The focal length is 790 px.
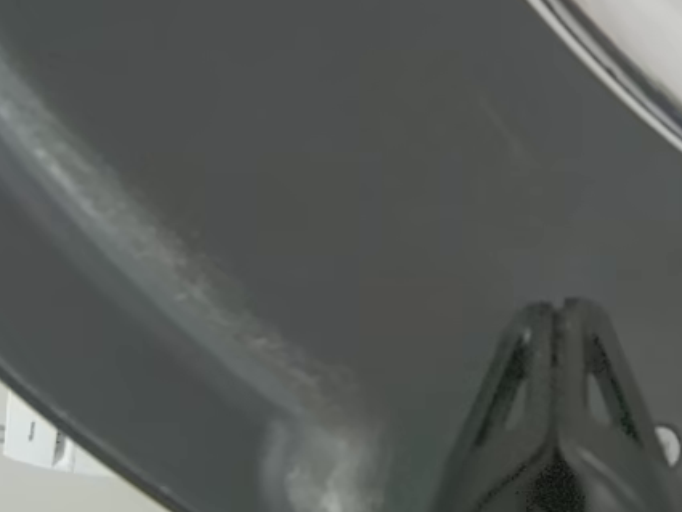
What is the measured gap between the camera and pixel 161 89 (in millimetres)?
114

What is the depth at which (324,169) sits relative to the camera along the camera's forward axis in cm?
11.8

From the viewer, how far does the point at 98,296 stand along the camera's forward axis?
0.113 m

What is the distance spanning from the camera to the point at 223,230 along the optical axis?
115 mm

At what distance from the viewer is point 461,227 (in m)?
0.122

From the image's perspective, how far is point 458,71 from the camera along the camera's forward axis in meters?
0.122

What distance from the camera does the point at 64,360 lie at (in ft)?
0.367
